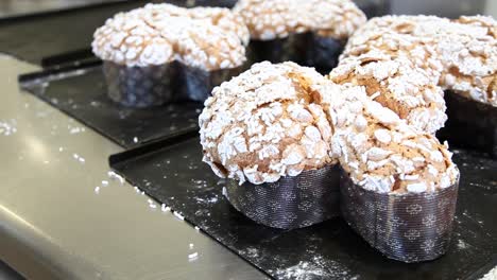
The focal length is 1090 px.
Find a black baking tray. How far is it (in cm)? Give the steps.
Position in the image: (106, 111)
Opposite edges: (19, 77), (195, 130)
Size in the image = sqrt((195 - 19)^2 + (130 - 77)^2) = 184 px
True size ≈ 24.9 cm
Depth = focal length * true size / size in the image = 1090 * 24.9 / 184 = 147.5 cm
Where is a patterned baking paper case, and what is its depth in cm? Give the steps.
Position in the image: (400, 220)
Opposite edges: (340, 205), (451, 231)
Size in the image = sqrt((451 - 340)^2 + (231 - 205)^2) = 114 px
True size ≈ 11.1 cm
Depth = focal length * true size / size in the image = 1090 * 11.1 / 114 = 106.1 cm
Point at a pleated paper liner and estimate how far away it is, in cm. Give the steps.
Position in the image: (161, 83)
Opposite edges: (107, 85), (242, 70)
Size in the image = sqrt((242 - 107)^2 + (85 - 70)^2) = 136 px
True size ≈ 18.5 cm
Depth = focal length * true size / size in the image = 1090 * 18.5 / 136 = 148.3 cm
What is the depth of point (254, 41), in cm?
160.7
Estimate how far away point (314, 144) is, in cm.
110.0
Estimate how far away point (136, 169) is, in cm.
127.1
